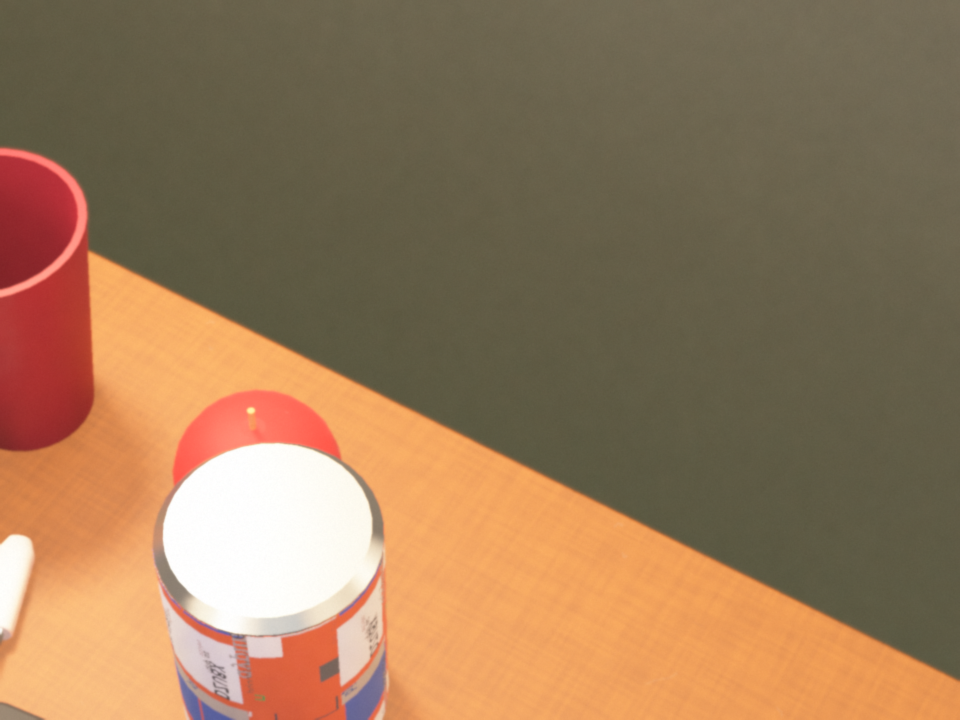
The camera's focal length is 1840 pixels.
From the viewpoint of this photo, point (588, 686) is 0.679 metres away.
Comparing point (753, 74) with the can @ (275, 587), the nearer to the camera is the can @ (275, 587).
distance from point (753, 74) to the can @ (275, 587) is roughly 0.526 metres
